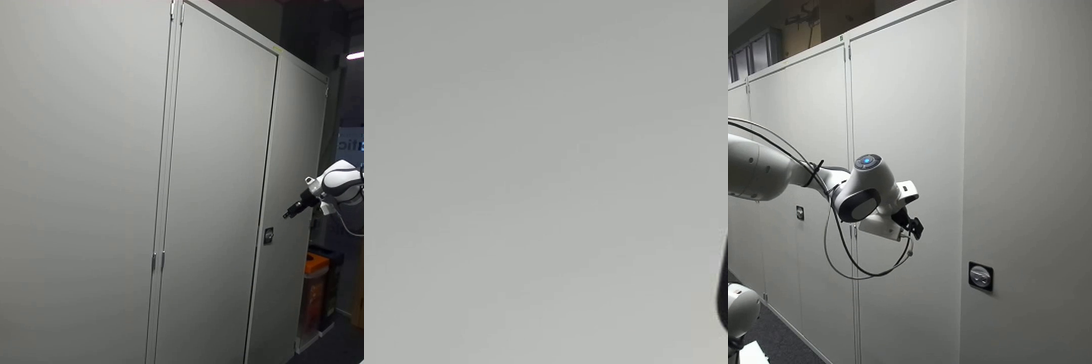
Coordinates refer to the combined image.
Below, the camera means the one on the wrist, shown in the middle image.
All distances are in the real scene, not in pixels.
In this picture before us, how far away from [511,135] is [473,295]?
94 millimetres

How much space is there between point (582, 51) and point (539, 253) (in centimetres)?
13.4

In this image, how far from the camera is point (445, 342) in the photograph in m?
0.36

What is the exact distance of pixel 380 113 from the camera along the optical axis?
404mm

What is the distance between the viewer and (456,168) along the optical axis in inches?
15.92

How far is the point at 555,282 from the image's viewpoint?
39.4cm

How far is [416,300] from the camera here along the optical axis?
36.3cm

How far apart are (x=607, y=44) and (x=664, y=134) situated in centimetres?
6.4

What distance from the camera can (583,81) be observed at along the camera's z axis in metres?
0.46

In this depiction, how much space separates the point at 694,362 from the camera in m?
0.40

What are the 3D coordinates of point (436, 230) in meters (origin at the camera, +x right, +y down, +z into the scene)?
(-0.053, 0.023, 0.384)

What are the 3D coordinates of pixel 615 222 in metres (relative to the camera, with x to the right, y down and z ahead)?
(0.033, 0.020, 0.422)

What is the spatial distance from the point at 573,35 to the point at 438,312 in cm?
19.4

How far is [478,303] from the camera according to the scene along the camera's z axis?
37.4 centimetres

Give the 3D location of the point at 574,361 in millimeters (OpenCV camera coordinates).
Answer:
(11, 81, 379)

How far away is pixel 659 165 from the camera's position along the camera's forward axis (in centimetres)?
44.9
